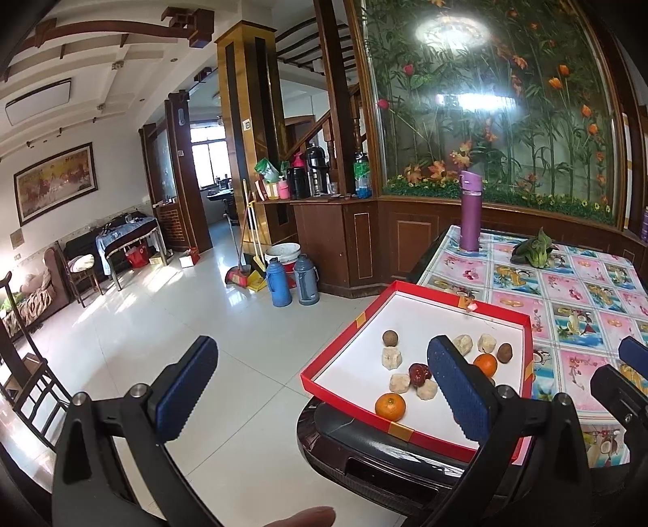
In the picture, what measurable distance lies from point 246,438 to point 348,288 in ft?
4.048

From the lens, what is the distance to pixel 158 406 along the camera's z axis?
0.179 ft

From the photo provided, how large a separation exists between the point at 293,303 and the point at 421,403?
1.701 metres

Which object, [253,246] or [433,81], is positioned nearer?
[433,81]

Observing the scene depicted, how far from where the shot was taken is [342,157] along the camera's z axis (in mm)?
1585

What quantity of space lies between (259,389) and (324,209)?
1187 millimetres

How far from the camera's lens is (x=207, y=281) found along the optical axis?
2.443 m

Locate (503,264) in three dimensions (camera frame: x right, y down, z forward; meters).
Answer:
(0.474, -0.008, 0.522)

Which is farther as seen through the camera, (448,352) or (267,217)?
(267,217)

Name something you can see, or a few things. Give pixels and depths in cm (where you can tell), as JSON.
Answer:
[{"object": "tray", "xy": [421, 312], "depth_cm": 39.3}, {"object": "wooden chair", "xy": [28, 373]}]

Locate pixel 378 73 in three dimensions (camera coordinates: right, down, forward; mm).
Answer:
(383, -1285, 1259)

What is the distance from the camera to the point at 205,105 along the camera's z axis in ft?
12.470

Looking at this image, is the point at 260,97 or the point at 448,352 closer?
the point at 448,352

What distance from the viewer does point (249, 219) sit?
6.982 feet

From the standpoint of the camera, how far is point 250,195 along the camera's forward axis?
2052 millimetres

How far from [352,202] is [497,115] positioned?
1.124m

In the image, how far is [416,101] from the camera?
122.0 cm

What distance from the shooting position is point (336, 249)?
174.5cm
